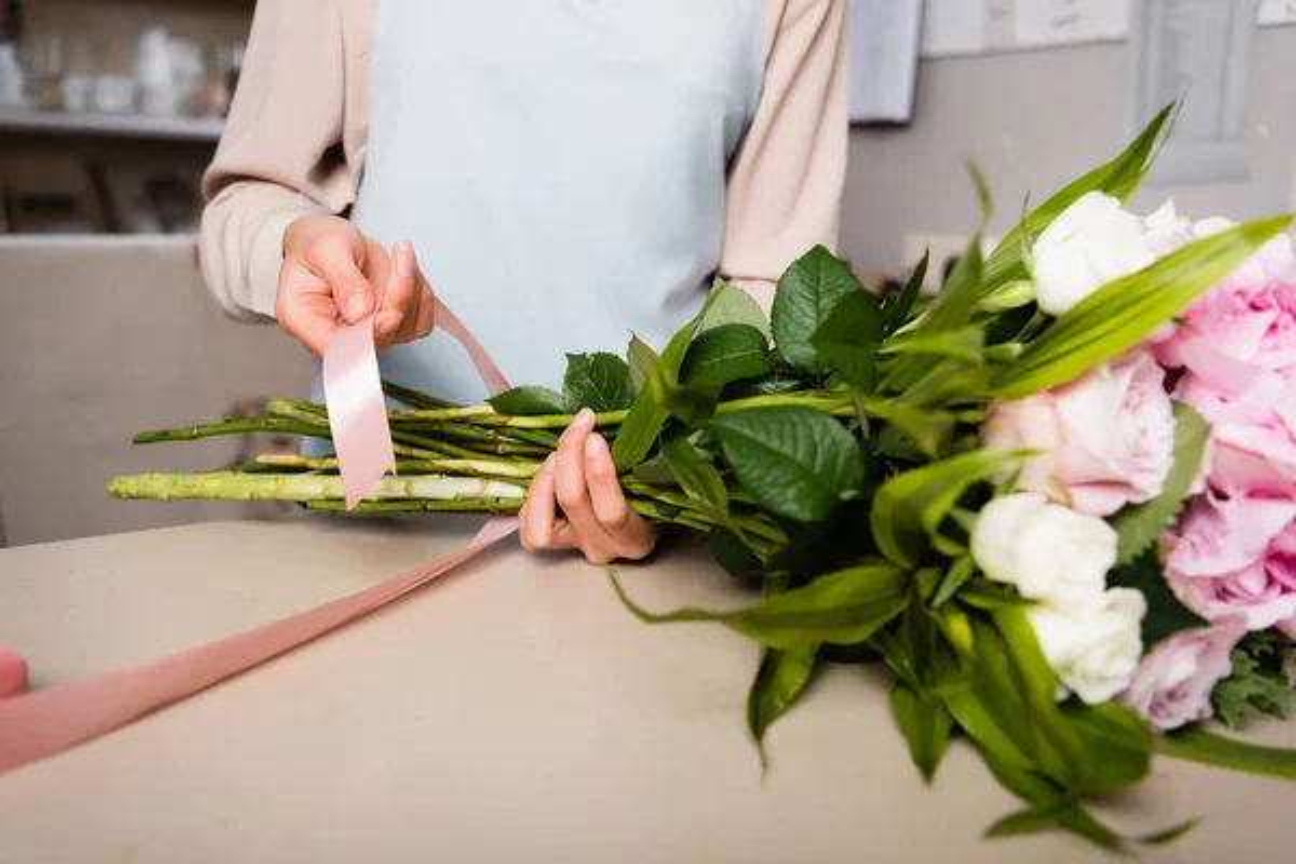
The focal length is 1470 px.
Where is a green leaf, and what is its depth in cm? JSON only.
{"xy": [808, 610], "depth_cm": 63.5}
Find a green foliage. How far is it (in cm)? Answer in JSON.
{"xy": [1130, 309], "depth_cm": 63.0}
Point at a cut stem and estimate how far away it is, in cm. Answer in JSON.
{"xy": [307, 489], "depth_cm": 92.3}
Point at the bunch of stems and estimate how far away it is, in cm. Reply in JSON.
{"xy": [446, 463], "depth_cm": 90.3}
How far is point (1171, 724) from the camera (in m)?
0.652
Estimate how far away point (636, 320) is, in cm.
120.4
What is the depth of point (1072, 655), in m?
0.617
